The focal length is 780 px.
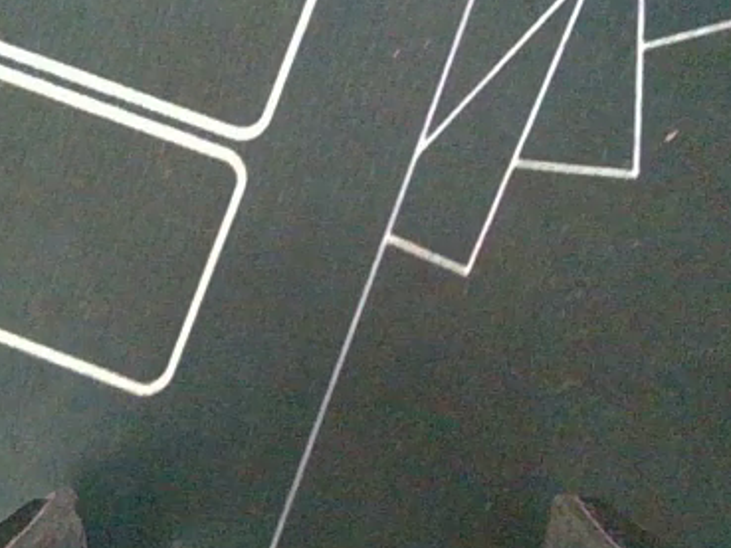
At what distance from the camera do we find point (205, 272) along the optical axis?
0.099 meters

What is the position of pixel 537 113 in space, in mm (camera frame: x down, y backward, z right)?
(-21, -105, 23)

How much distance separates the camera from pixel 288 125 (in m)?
0.102

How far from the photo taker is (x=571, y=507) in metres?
0.091

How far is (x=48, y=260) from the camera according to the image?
0.097 meters

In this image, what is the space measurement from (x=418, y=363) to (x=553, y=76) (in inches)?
1.67

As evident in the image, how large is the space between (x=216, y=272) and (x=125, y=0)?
0.126 ft

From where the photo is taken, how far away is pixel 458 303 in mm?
103

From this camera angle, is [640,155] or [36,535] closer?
[36,535]

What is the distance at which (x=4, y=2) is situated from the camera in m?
0.099

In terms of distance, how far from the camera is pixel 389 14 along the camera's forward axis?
4.11 inches

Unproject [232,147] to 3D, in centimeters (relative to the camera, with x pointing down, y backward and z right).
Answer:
(-1.7, -10.1, -1.7)

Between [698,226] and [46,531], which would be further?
[698,226]

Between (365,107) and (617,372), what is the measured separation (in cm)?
4.8

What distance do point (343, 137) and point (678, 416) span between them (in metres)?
0.057

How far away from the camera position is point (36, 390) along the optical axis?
0.096 meters

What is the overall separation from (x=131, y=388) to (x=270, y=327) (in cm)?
1.9

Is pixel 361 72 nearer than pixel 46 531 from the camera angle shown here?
No

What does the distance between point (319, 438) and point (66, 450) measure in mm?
32

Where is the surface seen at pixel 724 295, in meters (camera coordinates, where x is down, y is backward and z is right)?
(0.003, -0.106, 0.047)

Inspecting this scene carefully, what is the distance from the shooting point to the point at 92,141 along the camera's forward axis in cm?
9.9
